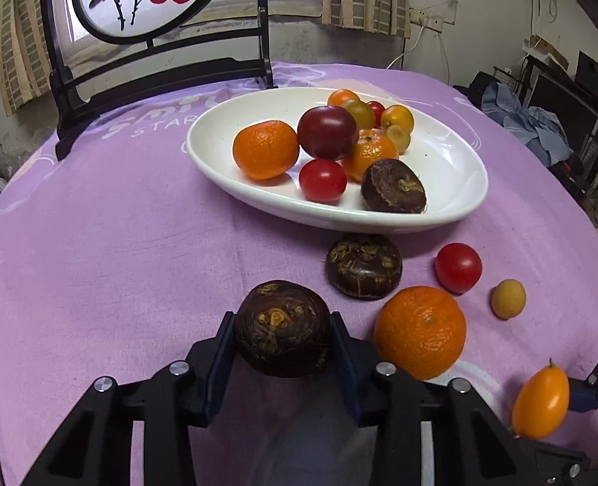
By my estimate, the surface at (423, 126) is 249 mm from the camera.
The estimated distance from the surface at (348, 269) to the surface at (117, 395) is 112 mm.
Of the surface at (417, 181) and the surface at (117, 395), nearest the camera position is the surface at (117, 395).
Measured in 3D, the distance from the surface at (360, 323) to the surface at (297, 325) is 44 mm.
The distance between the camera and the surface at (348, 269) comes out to 126 mm.
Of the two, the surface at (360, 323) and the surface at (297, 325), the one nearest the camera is the surface at (297, 325).
